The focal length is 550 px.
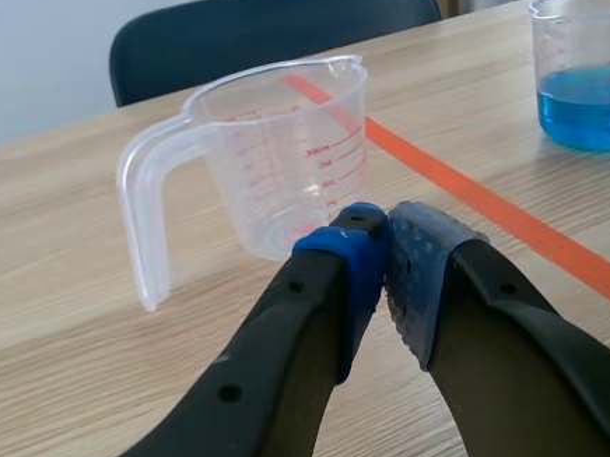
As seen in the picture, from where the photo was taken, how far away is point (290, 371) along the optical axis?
0.259 ft

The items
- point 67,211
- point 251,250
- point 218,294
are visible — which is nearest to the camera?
point 218,294

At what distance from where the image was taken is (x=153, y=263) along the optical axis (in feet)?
0.862

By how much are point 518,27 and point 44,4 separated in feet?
4.236

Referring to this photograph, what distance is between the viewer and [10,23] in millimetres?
1440

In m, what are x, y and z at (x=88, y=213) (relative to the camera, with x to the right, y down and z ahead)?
(-0.154, -0.011, 0.399)

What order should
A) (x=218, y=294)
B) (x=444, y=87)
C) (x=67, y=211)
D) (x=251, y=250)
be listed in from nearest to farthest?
(x=218, y=294), (x=251, y=250), (x=67, y=211), (x=444, y=87)

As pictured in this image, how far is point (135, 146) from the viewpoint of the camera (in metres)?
0.255

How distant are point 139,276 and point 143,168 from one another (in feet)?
0.181

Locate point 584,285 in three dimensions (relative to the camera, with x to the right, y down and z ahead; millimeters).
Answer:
(123, 25, 236)

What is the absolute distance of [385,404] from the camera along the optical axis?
0.662 feet

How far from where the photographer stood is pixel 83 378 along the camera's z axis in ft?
0.811

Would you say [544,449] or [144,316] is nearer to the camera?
[544,449]

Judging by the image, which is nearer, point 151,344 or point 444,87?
point 151,344

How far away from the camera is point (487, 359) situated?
9.5cm

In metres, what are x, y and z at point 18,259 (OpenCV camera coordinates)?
(-0.182, 0.020, 0.357)

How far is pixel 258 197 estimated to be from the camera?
0.263 metres

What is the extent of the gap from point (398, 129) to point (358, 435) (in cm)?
28.4

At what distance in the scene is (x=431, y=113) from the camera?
1.457ft

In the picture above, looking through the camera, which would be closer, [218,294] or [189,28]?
[218,294]

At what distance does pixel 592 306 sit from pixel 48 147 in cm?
51.0

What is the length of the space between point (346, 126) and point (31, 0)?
149.1 centimetres

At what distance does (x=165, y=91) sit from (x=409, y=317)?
637 mm
